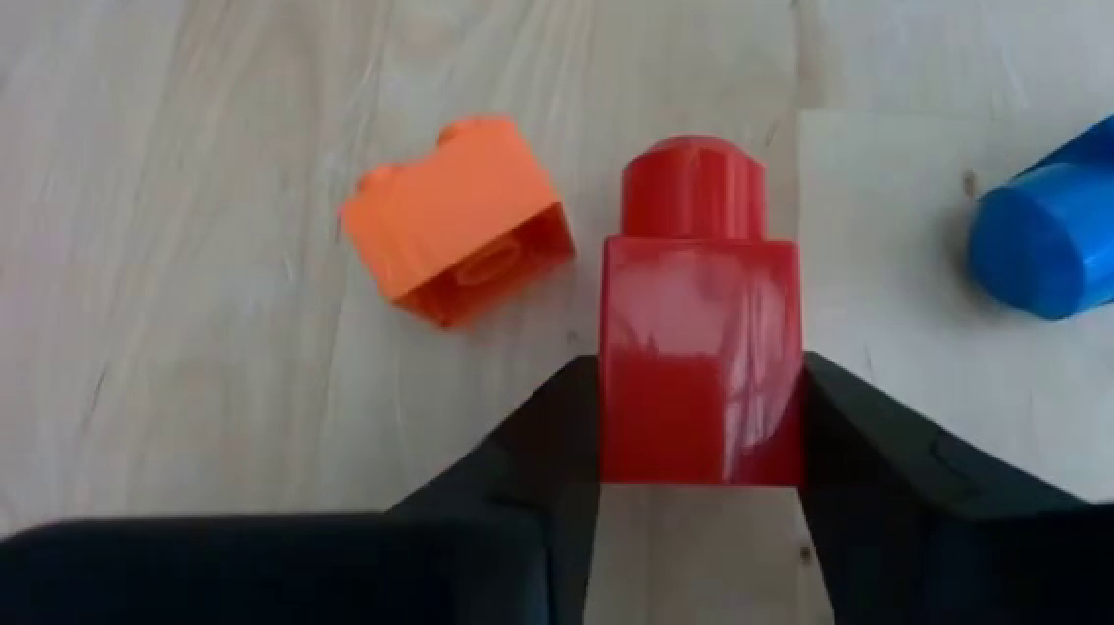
The picture puts the small red block near <701, 320> at a depth of 9.6 cm.
In this image, the depth of the blue block near <1099, 214> is roughly 10.4 cm.
The maximum extent of the small red block near <701, 320> is roughly 5.5 cm.
To grasp the small red block near <701, 320>, the gripper must open about 3.0 cm.
The camera sees the orange block near <455, 220> at a depth of 10.1 cm.
